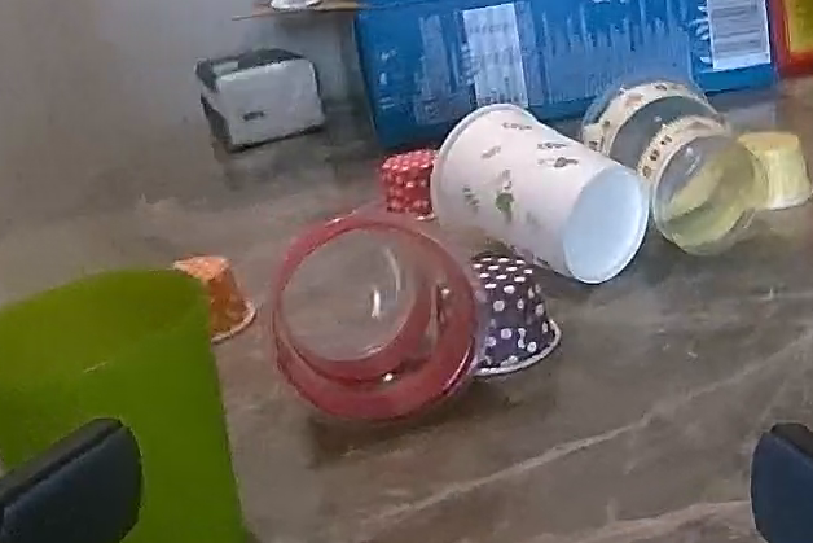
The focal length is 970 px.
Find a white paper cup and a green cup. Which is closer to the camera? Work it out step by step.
White paper cup: pixel (506, 175), depth ~ 40.0 cm
Green cup: pixel (104, 322), depth ~ 25.6 cm
Depths: 25.6 < 40.0
Answer: green cup
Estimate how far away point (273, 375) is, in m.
0.37
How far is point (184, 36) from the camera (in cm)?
87.1
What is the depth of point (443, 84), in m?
0.66
